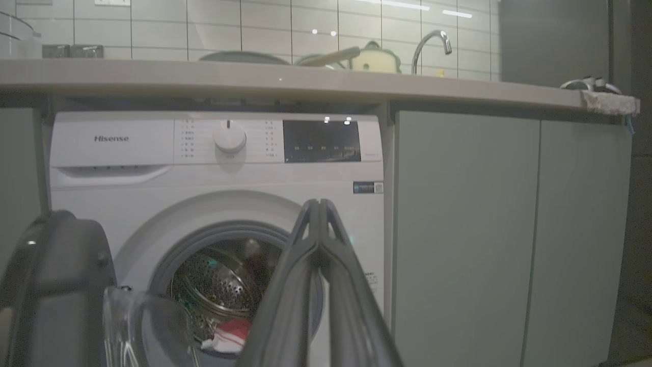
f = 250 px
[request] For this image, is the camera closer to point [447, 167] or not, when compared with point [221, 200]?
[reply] no
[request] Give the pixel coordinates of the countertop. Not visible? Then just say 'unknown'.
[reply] [305, 81]
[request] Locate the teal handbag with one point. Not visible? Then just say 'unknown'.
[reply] unknown
